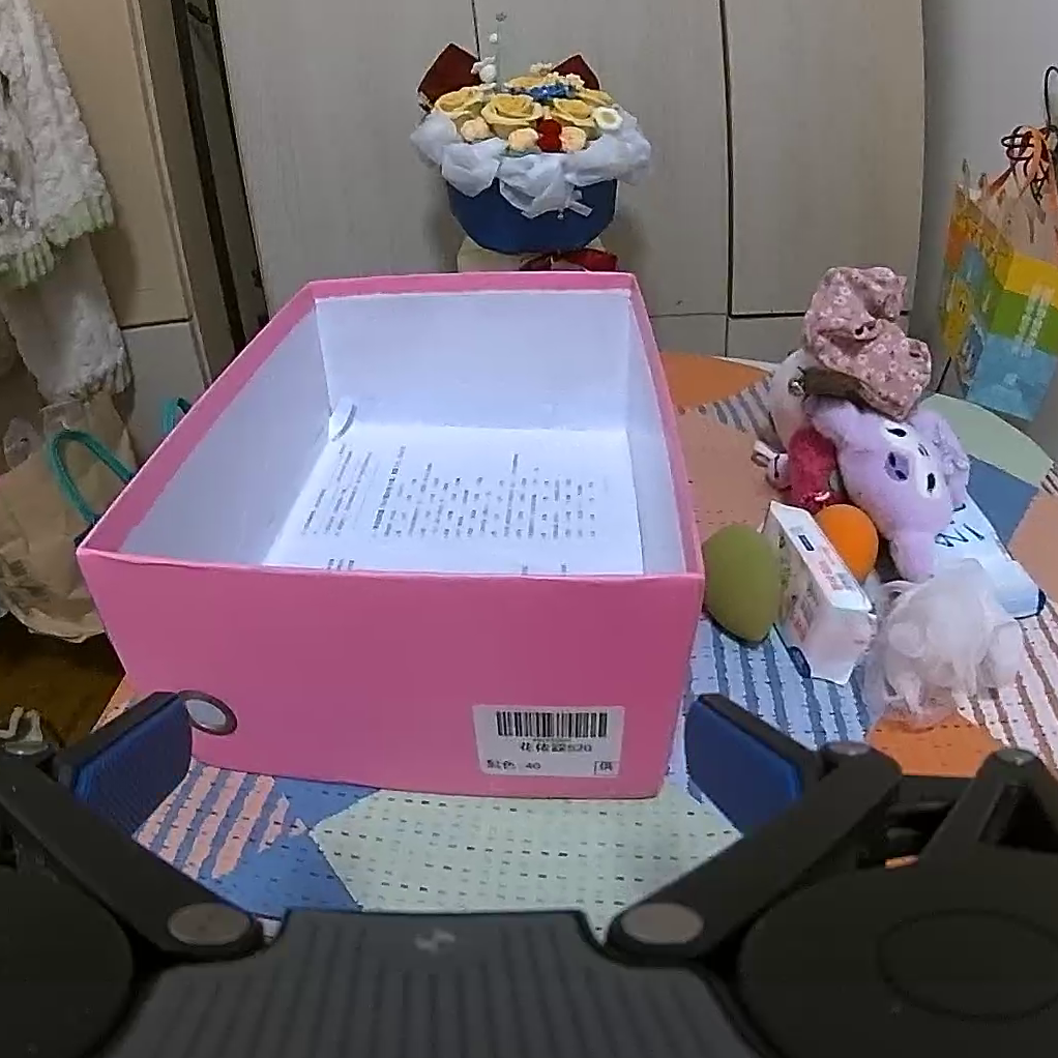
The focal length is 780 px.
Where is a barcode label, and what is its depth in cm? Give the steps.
Location: (550, 737)
Opposite edges: (475, 741), (622, 743)
Apparent size = √((622 - 475)² + (743 - 741)²) = 147 px
Actual size ≈ 5.0 cm
Distance from the camera = focal length × actual size / apparent size = 780 × 5.0 / 147 = 26.5 cm
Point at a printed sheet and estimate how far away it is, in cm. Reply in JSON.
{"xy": [474, 512], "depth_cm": 43.1}
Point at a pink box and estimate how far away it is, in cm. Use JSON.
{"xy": [379, 647], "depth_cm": 23.6}
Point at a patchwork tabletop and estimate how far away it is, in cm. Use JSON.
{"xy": [525, 844], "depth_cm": 25.8}
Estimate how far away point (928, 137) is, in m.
0.931
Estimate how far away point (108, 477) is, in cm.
116.2
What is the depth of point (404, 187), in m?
1.016
